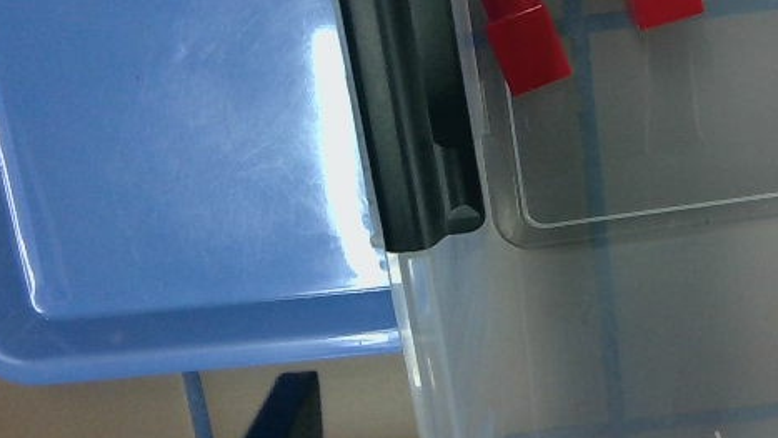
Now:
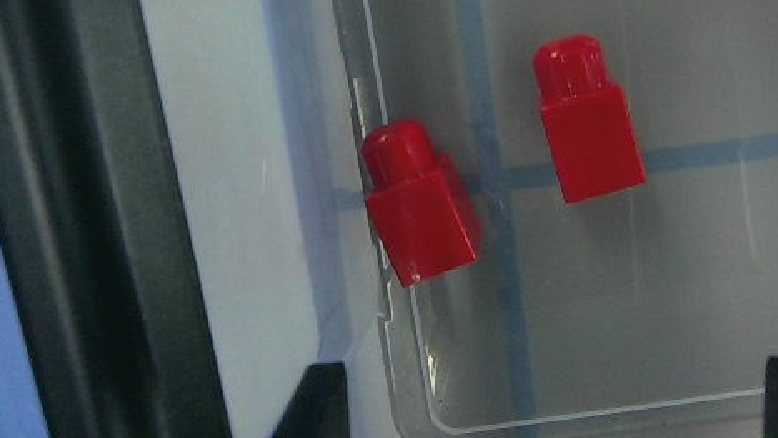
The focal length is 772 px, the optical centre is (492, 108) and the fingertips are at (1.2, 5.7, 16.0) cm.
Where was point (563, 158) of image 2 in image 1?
out of view
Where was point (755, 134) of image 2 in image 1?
out of view
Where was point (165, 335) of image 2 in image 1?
[426, 52]
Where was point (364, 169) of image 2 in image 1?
[478, 9]
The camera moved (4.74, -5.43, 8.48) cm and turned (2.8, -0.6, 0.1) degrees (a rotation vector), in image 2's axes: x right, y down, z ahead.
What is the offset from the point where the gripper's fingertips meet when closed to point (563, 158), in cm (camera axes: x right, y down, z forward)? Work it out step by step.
Same point in image 1: out of view, so can't triangulate
Depth ~ 27.8 cm
Right of the camera = (x - centre x) * depth / focal length = (563 - 492) * 27.8 / 772 = 2.6 cm
Down from the camera = (y - centre y) * depth / focal length = (158 - 108) * 27.8 / 772 = 1.8 cm
From the fingertips = (right, down, depth) - fingertips = (2.6, 1.8, 27.8) - (1.2, 5.7, 16.0) = (1.4, -3.9, 11.8) cm
Would the fingertips close on that exact spot? no
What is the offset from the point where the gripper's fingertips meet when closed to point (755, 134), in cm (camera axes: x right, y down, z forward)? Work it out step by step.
Same point in image 1: out of view, so can't triangulate
Depth ~ 31.7 cm
Right of the camera = (x - centre x) * depth / focal length = (755 - 492) * 31.7 / 772 = 10.8 cm
Down from the camera = (y - centre y) * depth / focal length = (134 - 108) * 31.7 / 772 = 1.1 cm
From the fingertips = (right, down, depth) - fingertips = (10.8, 1.1, 31.7) - (1.2, 5.7, 16.0) = (9.6, -4.6, 15.7) cm
Would the fingertips close on that exact spot? no
